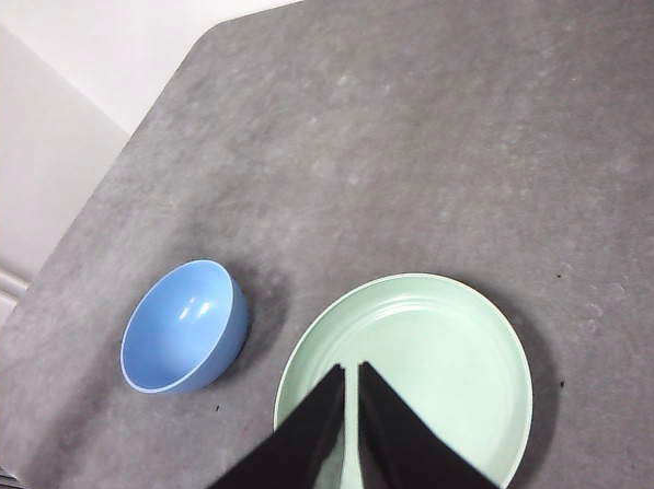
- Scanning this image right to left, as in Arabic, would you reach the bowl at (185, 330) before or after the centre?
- after
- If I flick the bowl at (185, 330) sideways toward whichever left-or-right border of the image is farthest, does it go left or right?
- right
